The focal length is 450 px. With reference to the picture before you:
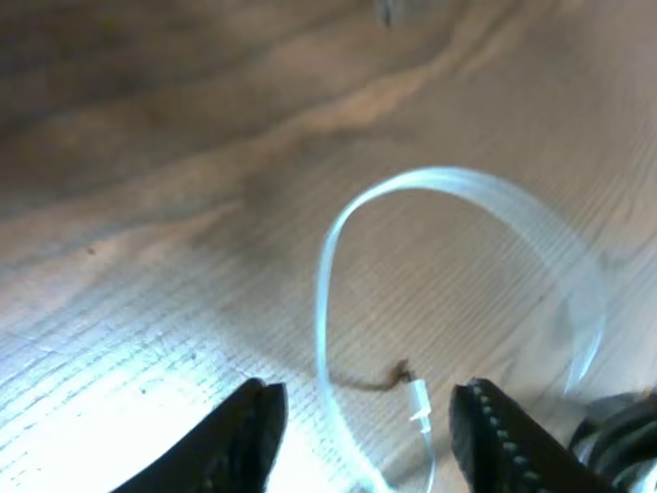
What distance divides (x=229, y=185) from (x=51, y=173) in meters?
0.056

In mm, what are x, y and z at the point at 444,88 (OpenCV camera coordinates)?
(61, -83, 227)

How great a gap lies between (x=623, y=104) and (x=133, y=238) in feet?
1.211

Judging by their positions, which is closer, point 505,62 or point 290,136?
point 290,136

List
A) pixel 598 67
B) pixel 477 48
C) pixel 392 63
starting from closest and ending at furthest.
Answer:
pixel 392 63
pixel 477 48
pixel 598 67

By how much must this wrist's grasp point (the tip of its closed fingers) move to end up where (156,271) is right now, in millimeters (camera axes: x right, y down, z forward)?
(-68, -25, 68)

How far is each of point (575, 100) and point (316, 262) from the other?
0.232 meters

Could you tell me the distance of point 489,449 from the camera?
0.077 m

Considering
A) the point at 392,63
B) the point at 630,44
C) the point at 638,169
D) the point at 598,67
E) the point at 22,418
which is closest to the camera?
the point at 22,418

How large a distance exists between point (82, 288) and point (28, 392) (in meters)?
0.035

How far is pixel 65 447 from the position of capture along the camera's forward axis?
153mm

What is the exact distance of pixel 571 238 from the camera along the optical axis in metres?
0.311

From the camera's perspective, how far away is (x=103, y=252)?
0.153 m

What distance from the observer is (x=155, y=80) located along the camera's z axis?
15.6 centimetres

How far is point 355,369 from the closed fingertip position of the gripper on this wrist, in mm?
123

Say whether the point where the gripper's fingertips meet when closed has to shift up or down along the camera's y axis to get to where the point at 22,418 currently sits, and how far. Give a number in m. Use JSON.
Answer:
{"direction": "down", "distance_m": 0.020}

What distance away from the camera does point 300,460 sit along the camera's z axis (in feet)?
0.669

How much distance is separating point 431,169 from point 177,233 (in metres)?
0.130

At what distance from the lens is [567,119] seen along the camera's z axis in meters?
0.292

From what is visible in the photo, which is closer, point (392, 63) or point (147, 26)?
point (147, 26)

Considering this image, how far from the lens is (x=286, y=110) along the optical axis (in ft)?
0.599

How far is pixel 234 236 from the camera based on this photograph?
17.7 centimetres

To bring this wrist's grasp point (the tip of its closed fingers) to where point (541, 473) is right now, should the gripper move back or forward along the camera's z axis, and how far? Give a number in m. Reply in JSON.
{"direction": "back", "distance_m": 0.038}

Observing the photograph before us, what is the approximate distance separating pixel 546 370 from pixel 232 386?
0.239 meters

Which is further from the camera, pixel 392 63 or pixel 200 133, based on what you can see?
pixel 392 63

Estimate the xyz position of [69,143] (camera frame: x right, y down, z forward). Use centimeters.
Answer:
(-8.0, -3.2, 14.5)

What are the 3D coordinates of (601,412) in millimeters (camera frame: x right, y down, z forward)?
(242, 148, 370)
